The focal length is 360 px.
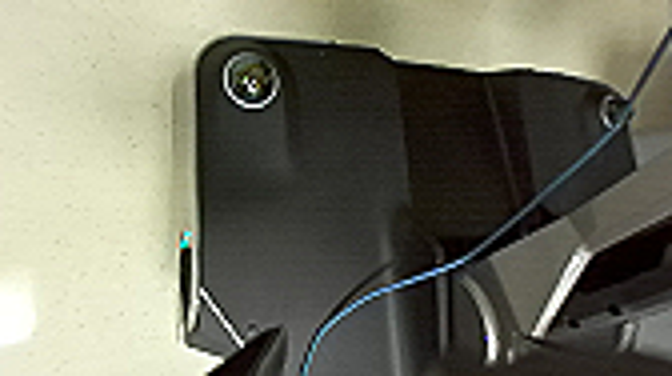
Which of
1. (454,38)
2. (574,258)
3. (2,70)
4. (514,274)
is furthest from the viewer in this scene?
(454,38)

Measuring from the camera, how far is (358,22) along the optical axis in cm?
75.0

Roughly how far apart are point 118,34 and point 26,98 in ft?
0.556

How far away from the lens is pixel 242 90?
0.358m

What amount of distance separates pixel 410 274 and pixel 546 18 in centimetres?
89.9

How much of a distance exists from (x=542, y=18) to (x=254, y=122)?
2.982 feet

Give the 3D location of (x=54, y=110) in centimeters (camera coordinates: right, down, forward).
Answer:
(-44.0, -12.2, 56.5)

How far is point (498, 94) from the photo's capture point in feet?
1.728

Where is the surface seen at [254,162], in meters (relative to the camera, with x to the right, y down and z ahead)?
(-0.081, -0.026, 0.359)

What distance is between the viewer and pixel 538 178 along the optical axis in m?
0.486

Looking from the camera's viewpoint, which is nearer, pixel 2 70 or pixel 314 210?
pixel 314 210

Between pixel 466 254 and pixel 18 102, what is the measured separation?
2.244 feet

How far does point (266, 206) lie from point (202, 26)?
44.6 cm

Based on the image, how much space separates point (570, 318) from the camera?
27.7 cm

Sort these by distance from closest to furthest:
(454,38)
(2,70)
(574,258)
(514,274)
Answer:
(574,258), (514,274), (2,70), (454,38)

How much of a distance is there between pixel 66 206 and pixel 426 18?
2.562 ft

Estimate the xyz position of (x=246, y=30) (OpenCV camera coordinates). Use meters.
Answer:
(-0.164, -0.290, 0.663)

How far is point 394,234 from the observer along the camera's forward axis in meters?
0.383

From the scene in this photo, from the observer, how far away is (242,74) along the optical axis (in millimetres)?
358

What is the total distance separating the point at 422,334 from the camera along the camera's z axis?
0.358 metres

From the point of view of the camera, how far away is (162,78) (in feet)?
2.012

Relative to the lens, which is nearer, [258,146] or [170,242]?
[258,146]

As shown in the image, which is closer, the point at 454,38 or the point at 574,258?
the point at 574,258
